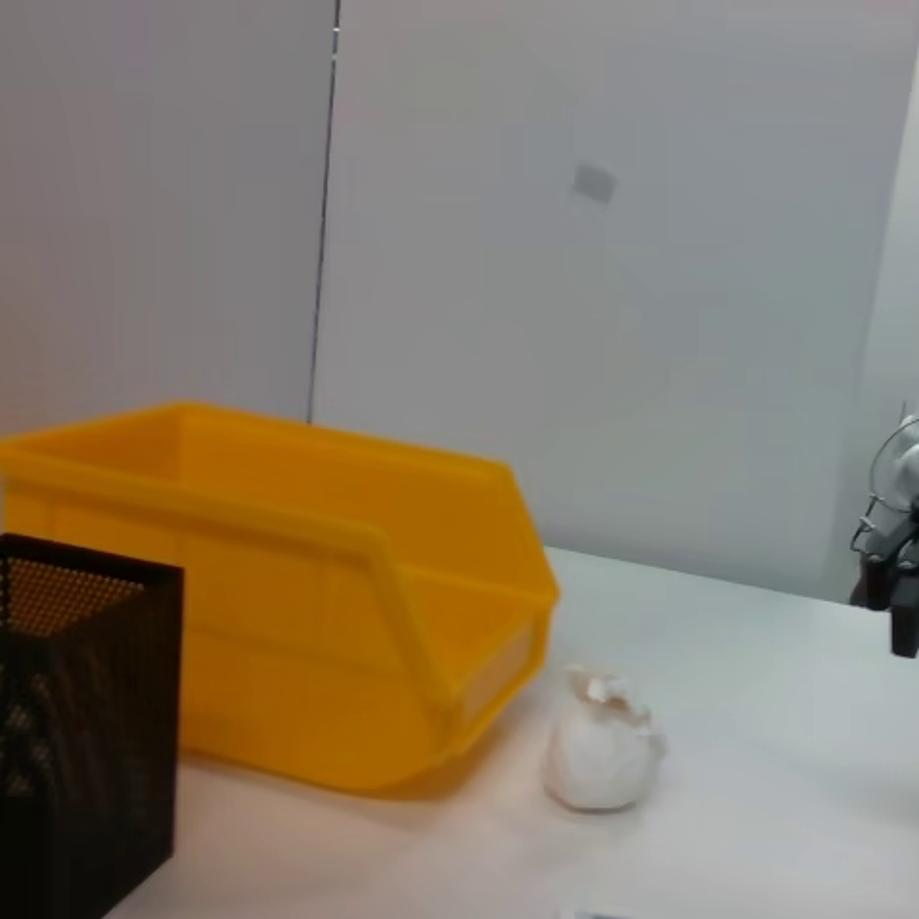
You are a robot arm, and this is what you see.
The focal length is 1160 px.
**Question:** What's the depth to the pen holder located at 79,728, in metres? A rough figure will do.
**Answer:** Its depth is about 0.36 metres.

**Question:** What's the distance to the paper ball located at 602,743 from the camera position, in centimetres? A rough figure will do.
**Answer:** About 50 centimetres.

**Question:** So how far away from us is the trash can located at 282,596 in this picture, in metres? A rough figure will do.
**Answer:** About 0.45 metres from the camera.

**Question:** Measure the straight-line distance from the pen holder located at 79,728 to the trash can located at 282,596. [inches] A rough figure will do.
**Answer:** 4 inches or so.

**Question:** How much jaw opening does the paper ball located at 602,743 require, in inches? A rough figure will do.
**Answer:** 2 inches wide.

